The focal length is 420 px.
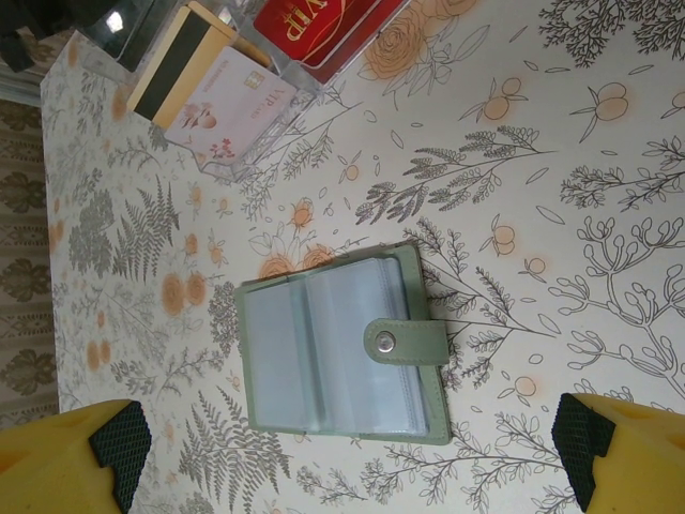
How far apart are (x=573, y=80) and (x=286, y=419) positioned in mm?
246

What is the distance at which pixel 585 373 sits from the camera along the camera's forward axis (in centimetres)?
17.3

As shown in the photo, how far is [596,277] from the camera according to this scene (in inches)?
6.71

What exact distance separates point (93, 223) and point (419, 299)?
46.1 centimetres

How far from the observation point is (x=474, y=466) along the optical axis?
0.203 metres

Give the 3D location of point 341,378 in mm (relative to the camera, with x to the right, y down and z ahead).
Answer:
(-2, 70, 242)

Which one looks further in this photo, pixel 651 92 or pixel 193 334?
pixel 193 334

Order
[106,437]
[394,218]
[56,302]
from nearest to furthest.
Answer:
[106,437] → [394,218] → [56,302]

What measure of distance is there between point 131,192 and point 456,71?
372 mm

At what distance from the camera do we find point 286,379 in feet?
0.896

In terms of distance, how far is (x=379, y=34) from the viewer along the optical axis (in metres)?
0.239

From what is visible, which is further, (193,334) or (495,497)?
(193,334)

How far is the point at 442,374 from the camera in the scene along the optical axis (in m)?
0.215

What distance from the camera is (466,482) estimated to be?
20.6 centimetres

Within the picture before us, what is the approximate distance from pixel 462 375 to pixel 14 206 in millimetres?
750

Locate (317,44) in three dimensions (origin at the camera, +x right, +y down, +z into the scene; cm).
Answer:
(-1.6, -11.9, 23.4)

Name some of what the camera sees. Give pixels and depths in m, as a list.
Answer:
- pale flowered card (230, 102): 0.263 m
- tan card (178, 64): 0.250 m

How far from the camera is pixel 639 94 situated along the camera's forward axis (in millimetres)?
161
